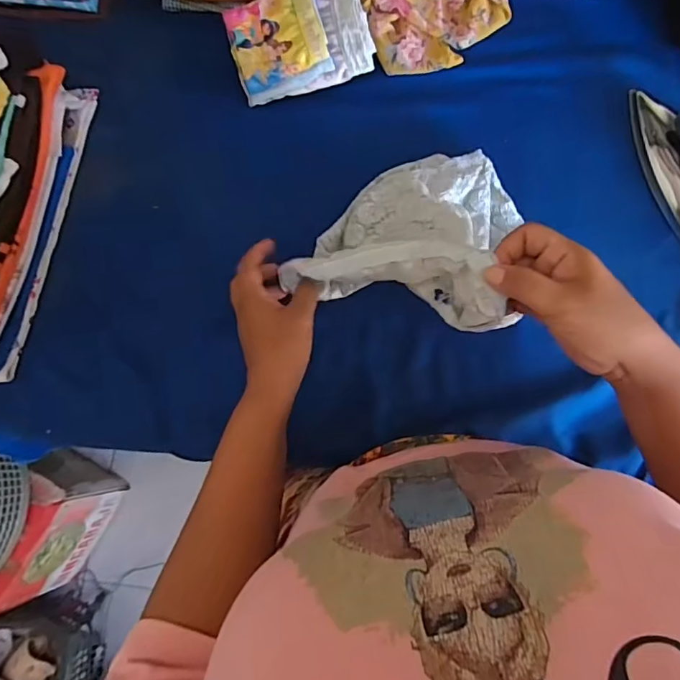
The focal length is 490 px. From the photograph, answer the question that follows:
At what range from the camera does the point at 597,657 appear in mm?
179

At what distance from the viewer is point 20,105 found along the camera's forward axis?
1.617 feet

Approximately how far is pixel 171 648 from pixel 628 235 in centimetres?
54.1

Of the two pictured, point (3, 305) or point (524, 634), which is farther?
point (3, 305)

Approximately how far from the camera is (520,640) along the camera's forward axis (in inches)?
7.64

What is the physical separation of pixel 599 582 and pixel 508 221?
14.52 inches

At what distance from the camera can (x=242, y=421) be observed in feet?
1.302

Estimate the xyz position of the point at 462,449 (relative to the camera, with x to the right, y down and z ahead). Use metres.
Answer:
(0.092, 0.078, 0.371)

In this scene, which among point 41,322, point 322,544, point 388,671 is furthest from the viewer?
point 41,322

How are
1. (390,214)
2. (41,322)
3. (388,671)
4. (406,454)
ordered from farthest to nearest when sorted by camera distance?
(41,322), (390,214), (406,454), (388,671)

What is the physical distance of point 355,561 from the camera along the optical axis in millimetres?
236

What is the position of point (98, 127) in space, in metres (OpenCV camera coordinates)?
(-0.274, -0.246, 0.565)

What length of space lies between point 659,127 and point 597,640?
55.4 cm

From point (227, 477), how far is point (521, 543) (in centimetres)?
21.9

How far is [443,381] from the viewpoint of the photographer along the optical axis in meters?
0.486

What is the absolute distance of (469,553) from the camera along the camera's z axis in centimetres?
22.8

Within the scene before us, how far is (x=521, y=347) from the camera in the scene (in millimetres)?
477

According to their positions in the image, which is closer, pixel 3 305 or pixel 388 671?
pixel 388 671

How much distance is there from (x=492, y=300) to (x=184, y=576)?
273 millimetres

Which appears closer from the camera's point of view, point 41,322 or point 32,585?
point 41,322

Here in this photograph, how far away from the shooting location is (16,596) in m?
1.098

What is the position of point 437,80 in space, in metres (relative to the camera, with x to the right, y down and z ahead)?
(0.115, -0.306, 0.542)

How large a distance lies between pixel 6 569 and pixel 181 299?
819 mm
